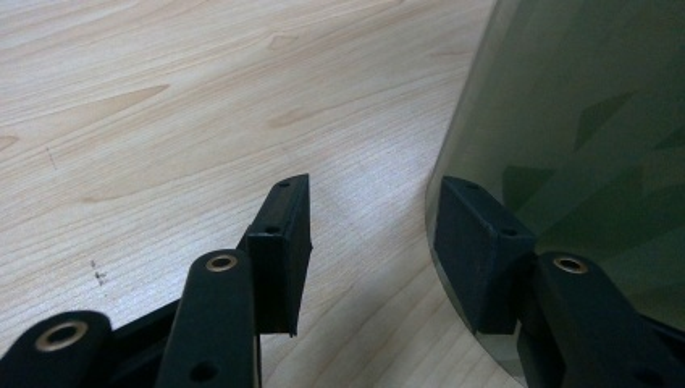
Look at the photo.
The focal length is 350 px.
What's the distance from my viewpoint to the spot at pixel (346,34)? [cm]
23 cm
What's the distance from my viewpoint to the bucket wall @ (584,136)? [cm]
9 cm
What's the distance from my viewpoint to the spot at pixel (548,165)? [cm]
10 cm
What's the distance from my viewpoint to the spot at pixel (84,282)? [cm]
14 cm
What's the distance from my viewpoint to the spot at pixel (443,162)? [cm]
14 cm
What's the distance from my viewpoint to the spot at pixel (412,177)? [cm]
18 cm
